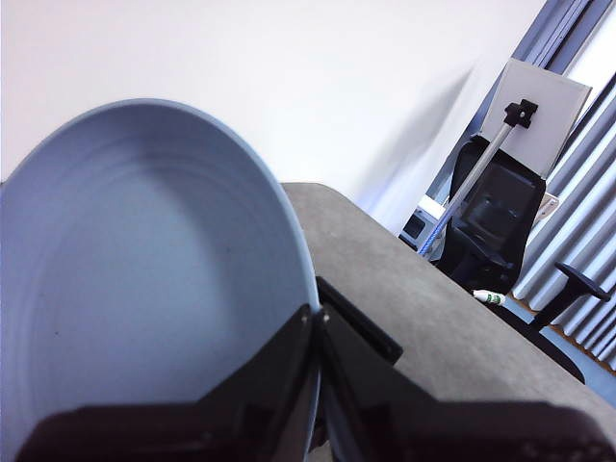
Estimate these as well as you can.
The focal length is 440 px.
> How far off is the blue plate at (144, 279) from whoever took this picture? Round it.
18 cm
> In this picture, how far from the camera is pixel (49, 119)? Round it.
49 cm
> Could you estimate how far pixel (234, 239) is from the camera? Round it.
17 cm
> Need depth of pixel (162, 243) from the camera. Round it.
18 cm
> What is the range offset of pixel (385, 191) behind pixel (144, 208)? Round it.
112 cm
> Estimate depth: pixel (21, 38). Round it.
43 cm
